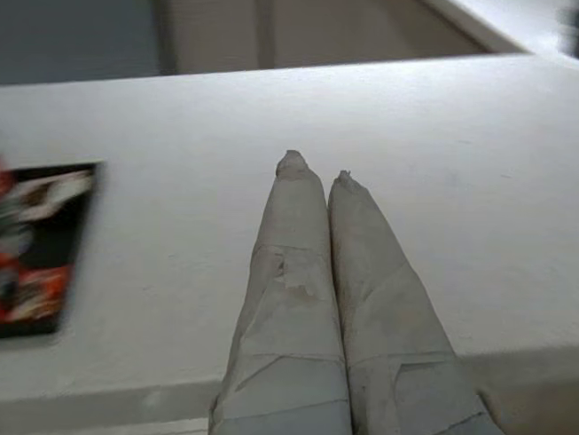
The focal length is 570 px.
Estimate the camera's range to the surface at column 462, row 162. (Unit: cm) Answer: ~60.9 cm
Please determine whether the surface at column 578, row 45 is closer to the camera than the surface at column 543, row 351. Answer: no
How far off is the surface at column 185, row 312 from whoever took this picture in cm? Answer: ~43.0 cm
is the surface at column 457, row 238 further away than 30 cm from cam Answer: yes
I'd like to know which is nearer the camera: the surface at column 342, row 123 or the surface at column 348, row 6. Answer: the surface at column 342, row 123
